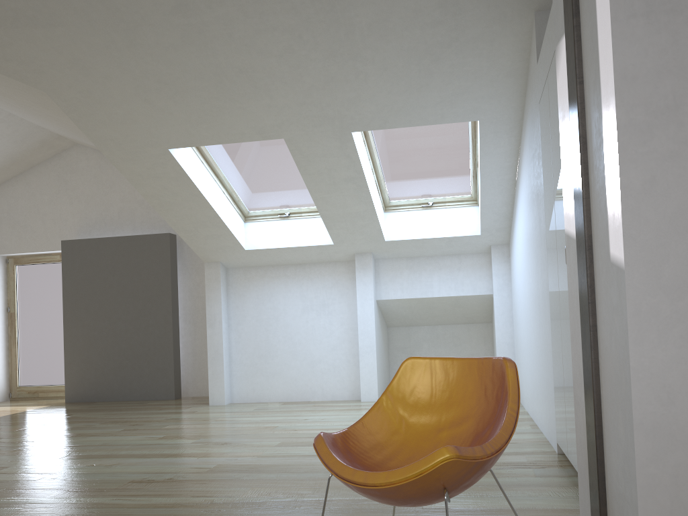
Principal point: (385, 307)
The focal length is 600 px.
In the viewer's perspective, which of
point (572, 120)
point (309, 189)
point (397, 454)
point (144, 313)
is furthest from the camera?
point (144, 313)

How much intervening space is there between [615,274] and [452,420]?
1119mm

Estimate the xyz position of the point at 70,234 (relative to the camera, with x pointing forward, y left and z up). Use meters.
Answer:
(8.59, 4.54, 1.06)

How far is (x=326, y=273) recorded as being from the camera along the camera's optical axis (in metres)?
7.15

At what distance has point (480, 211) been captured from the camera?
621 centimetres

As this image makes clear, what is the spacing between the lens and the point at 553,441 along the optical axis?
395cm

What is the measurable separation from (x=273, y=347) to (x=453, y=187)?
2.86 meters

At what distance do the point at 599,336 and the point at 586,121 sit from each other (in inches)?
23.5

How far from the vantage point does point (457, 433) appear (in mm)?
2302

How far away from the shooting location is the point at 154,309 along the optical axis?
803 centimetres

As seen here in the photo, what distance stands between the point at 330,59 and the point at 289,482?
9.51 ft

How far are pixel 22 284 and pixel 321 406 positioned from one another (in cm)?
546

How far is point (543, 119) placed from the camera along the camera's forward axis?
3687mm

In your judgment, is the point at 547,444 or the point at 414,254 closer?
the point at 547,444

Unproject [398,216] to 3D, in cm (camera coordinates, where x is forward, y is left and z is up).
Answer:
(664, -14, 101)

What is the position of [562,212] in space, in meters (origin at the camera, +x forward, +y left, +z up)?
(3.10, -0.92, 0.49)

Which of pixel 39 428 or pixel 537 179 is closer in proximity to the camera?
pixel 537 179

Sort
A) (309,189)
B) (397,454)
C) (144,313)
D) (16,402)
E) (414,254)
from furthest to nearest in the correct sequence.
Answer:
(16,402) > (144,313) > (414,254) > (309,189) > (397,454)

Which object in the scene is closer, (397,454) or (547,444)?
(397,454)

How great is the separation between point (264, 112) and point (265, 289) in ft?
9.42

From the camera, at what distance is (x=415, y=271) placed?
6.99 meters

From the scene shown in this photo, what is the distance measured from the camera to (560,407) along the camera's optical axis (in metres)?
3.55

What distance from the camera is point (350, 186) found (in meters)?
5.69
